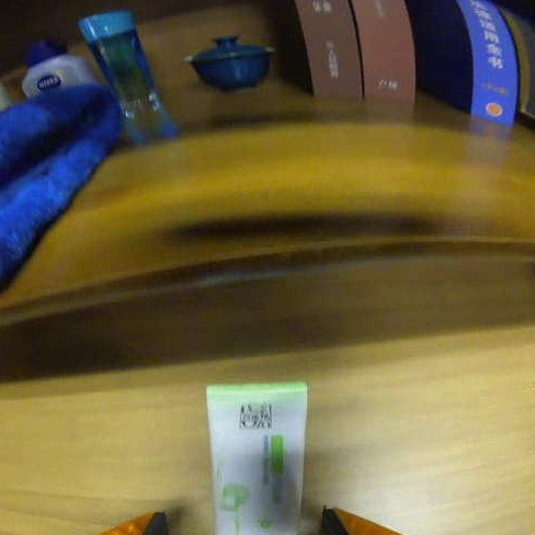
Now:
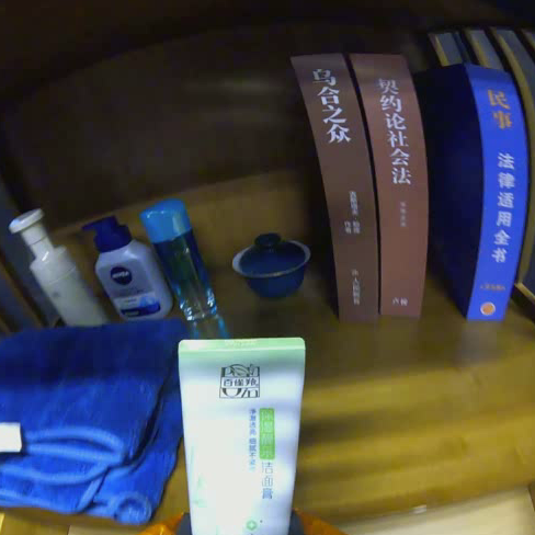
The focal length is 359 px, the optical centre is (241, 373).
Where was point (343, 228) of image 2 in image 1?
[312, 8]
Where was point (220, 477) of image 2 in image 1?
moved
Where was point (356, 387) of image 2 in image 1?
[344, 132]
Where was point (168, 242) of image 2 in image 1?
[105, 39]
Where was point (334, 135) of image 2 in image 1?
out of view
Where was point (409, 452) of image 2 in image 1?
[443, 185]
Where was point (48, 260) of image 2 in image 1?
out of view
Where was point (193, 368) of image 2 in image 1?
moved
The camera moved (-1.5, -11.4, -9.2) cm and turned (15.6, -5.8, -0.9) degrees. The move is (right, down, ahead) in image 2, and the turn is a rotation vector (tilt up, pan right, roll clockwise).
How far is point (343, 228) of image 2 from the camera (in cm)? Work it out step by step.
Same point in image 1: (312, 8)
Lens distortion: too large to triangulate
Depth by eye ≈ 24.2 cm
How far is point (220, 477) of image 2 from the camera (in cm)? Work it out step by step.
Same point in image 1: it moved, so can't triangulate
Depth by eye ≈ 11.5 cm
